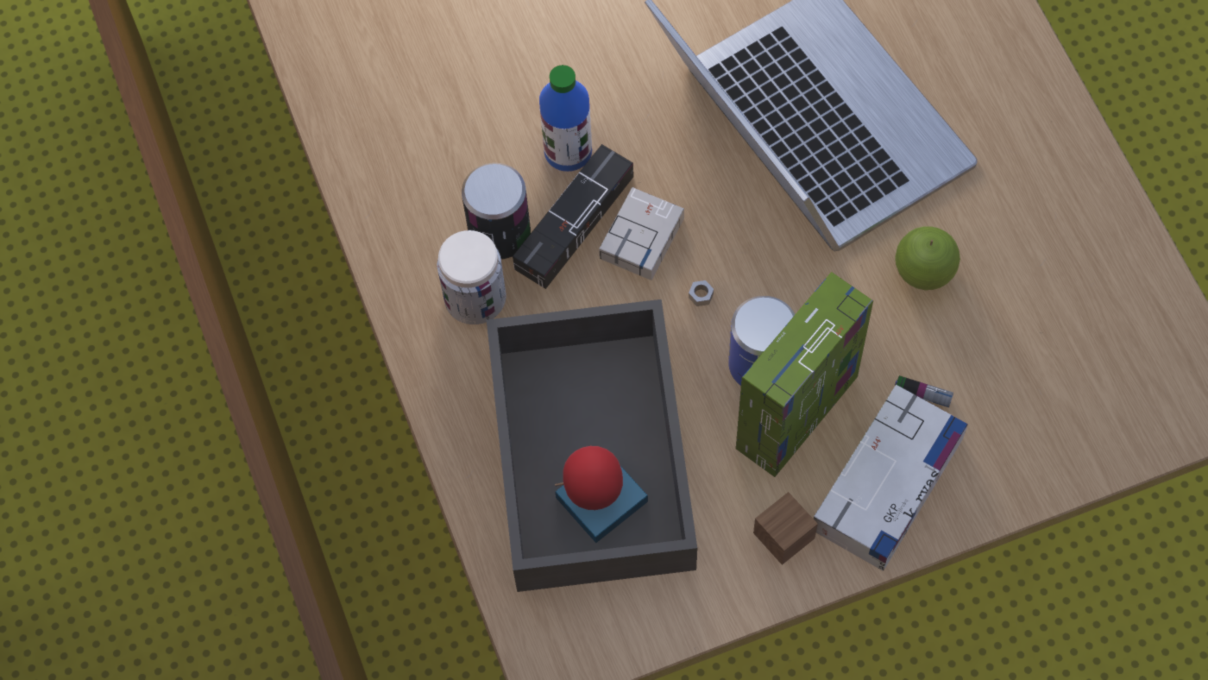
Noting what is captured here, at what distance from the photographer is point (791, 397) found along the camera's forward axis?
2248 millimetres

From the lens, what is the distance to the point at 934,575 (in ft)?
10.167

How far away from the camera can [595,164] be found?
2561 mm

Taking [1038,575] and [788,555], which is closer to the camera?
[788,555]

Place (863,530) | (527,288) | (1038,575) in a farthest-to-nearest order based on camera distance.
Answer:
(1038,575), (527,288), (863,530)

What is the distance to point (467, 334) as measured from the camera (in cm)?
251.2

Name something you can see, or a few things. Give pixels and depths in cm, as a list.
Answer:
- bottle (565, 121): 249.2 cm

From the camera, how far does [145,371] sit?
10.705ft

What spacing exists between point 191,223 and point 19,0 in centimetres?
117.7

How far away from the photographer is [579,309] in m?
2.439

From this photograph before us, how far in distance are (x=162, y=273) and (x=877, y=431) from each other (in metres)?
1.374

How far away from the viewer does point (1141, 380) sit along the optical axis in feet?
8.094

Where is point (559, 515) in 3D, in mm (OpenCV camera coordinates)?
(-50, 197, 2412)

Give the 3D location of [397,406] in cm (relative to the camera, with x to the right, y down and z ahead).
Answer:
(-31.0, 9.9, 322.9)

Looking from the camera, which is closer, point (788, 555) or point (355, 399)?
point (788, 555)

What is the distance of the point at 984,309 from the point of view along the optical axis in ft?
8.234

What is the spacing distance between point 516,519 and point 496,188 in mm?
392

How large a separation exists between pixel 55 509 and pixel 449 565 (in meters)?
0.593
